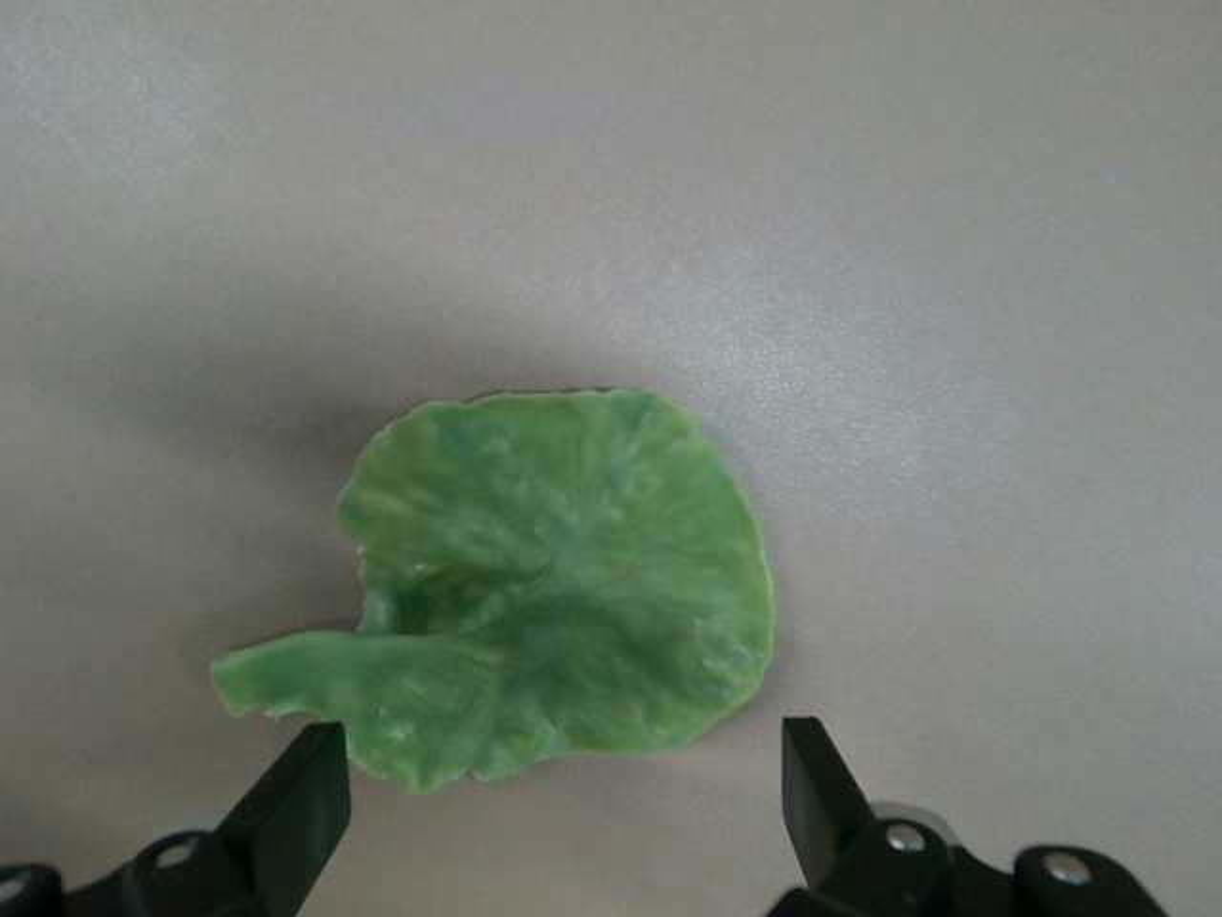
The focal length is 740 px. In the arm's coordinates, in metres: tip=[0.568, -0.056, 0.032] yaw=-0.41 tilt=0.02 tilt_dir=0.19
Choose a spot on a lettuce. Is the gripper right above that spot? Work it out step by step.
Lettuce: at (554, 612)
Spot straight below the gripper: (571, 672)
Gap right in the picture ≈ -0.004 m
Gap up in the picture ≈ 0.017 m
Picture right, in the arm's axes = (cos(yaw), sin(yaw)) = (cos(-0.41), sin(-0.41)) = (0.917, -0.399)
Picture up, in the arm's axes = (-sin(yaw), cos(yaw)) = (0.399, 0.917)
Move = gap right * picture right + gap up * picture up = -0.004 * (0.917, -0.399) + 0.017 * (0.399, 0.917) = (0.003, 0.017) m
New position = tip + move = (0.568, -0.056) + (0.003, 0.017) = (0.571, -0.039) m
Distance to move = sqrt(0.003^2 + 0.017^2) = 0.017 m
Lined up (within 0.02 m)? 0.017 < 0.02, so yes
